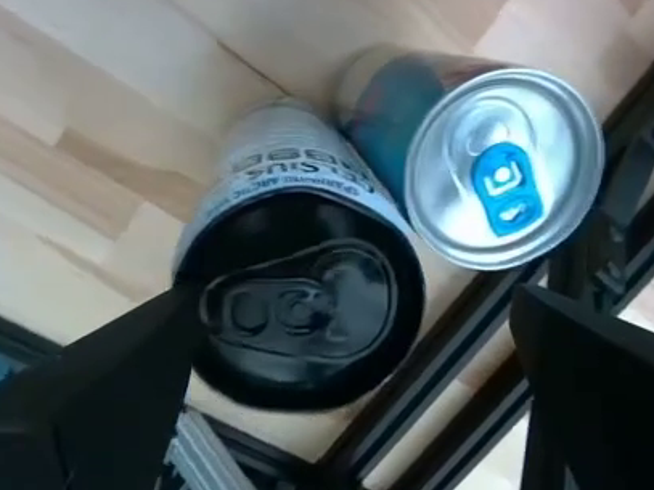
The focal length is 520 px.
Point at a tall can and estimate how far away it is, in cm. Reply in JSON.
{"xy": [471, 130], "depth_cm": 12.6}
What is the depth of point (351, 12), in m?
0.238
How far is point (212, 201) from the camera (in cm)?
11.0
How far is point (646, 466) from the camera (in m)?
0.070
